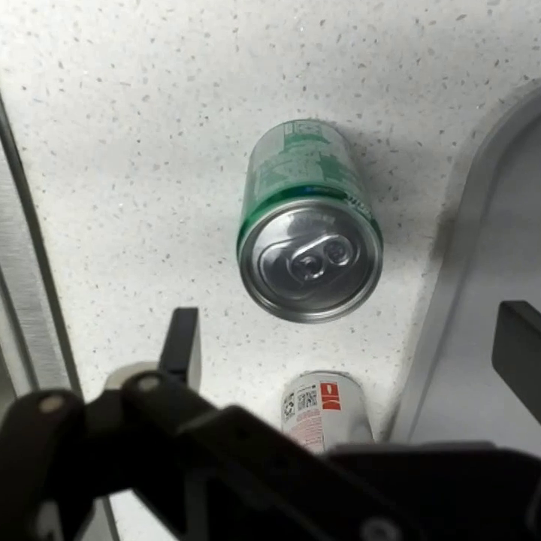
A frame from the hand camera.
Estimate the green can near [308, 239]'s real width, not how big it looks in the image.
Options: 9.6 cm | 4.9 cm
Answer: 4.9 cm
Check which of the green can near [308, 239] and the silver can near [324, 421] is farther from the camera.
Options: the green can | the silver can
Answer: the silver can
